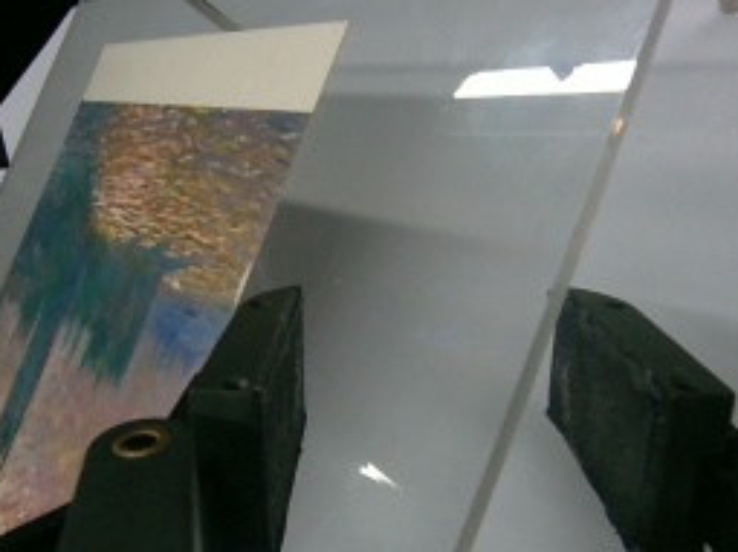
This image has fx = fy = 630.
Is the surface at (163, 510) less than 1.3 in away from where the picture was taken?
No

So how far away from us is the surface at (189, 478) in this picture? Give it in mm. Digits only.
63

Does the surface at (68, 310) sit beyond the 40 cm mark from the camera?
No

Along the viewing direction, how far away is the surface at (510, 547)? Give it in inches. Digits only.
5

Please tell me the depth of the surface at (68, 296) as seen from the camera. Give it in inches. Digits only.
7

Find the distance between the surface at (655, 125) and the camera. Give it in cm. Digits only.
15

